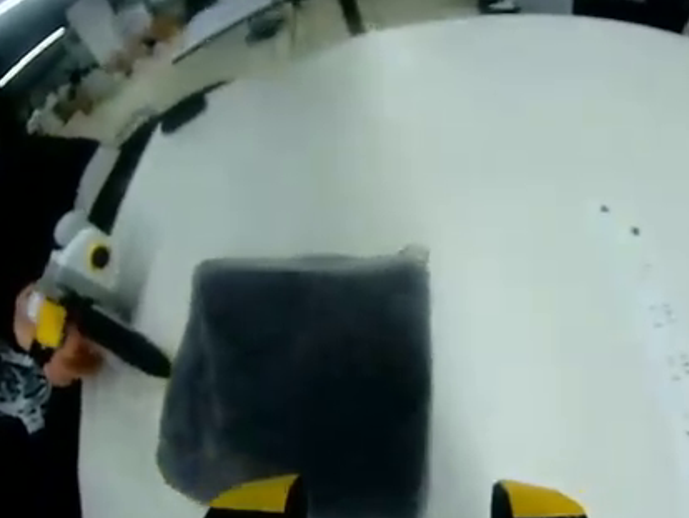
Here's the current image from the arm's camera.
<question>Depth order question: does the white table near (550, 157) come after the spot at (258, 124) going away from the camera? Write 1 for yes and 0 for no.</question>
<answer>0</answer>
